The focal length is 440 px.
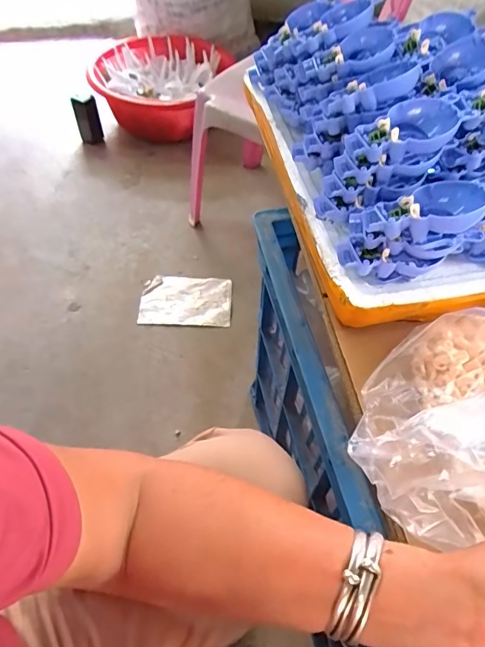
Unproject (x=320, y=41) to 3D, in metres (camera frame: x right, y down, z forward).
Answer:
(0.083, -0.303, 0.477)

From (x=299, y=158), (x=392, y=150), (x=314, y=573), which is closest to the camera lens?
(x=314, y=573)

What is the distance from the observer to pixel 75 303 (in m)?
0.967

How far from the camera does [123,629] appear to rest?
0.300m

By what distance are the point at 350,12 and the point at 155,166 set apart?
0.849 m

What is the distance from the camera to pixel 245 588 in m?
0.254

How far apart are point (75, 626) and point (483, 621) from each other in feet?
0.828

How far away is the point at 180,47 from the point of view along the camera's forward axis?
1351mm

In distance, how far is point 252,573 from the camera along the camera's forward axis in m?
0.252

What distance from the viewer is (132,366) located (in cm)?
87.2

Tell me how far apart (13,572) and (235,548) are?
4.53 inches

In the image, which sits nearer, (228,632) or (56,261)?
(228,632)

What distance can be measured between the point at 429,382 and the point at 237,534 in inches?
7.77

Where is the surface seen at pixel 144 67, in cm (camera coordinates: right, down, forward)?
(-31.3, -81.6, 141.7)

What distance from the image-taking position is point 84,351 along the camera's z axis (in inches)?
34.52

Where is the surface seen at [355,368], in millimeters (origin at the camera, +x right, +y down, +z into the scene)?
(98, 39, 387)

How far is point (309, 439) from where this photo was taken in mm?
530

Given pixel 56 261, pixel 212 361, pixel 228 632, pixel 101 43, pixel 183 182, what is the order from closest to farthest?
pixel 228 632
pixel 212 361
pixel 56 261
pixel 183 182
pixel 101 43

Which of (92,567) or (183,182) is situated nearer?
(92,567)

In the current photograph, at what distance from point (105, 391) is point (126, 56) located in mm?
1037

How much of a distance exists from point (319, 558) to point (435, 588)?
0.060 metres

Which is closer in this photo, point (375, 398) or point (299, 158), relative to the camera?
point (375, 398)

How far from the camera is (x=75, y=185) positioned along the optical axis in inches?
47.80
